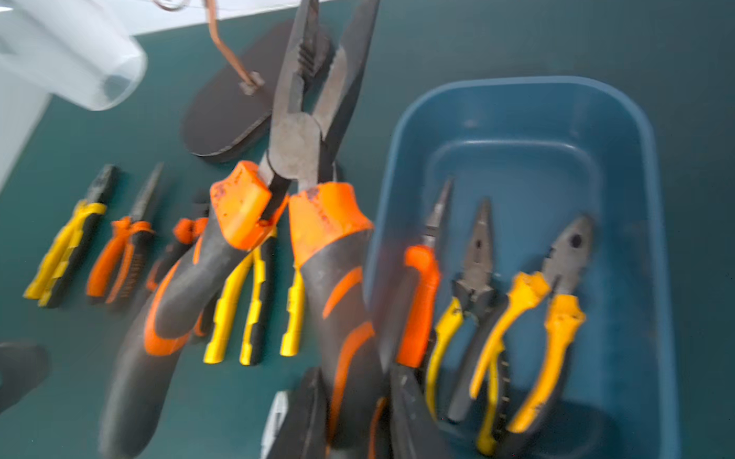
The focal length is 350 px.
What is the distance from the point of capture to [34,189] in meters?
0.517

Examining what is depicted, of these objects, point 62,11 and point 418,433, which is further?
point 62,11

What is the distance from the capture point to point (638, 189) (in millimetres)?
234

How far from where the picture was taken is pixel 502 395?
0.252 m

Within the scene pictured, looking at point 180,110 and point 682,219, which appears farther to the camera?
point 180,110

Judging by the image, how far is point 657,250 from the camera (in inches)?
8.10

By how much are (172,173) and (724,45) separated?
0.573m

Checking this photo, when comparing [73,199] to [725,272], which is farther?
[73,199]

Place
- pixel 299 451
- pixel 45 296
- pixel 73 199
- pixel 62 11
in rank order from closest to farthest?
pixel 299 451
pixel 62 11
pixel 45 296
pixel 73 199

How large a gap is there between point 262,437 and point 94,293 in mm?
251

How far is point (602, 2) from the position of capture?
34.4 centimetres

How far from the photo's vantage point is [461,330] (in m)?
0.282

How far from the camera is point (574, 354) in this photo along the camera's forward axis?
25.4 cm

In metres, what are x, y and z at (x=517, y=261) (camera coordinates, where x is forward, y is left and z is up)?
(0.286, -0.116, -0.021)

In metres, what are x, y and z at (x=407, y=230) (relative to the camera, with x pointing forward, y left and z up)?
(0.290, -0.032, 0.001)

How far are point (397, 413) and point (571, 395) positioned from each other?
22.4 centimetres

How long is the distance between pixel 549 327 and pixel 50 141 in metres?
0.743

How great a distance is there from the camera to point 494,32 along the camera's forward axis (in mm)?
367

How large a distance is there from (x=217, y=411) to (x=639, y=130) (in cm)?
38.0

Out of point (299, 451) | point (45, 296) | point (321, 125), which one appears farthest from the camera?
point (45, 296)

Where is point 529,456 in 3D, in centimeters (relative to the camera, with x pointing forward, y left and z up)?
(24.4, -10.1, -13.2)

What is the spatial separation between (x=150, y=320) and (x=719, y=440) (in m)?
0.307

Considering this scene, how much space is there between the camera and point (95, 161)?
49.3cm
